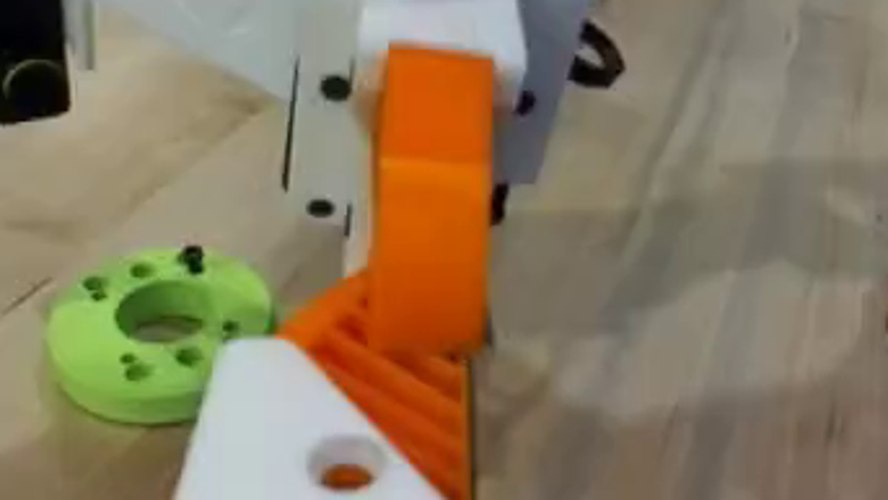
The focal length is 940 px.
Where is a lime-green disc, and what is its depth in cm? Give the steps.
Location: (146, 317)
Opposite edges: (83, 406), (217, 254)
Apparent span = sqrt((217 - 83)^2 + (406 - 254)^2) = 203 px
Real span ≈ 8.6 cm
Distance = focal length * real span / apparent span = 940 * 8.6 / 203 = 39.8 cm
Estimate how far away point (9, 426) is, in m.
0.351
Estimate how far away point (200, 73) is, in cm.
58.3
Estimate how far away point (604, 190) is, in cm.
52.0
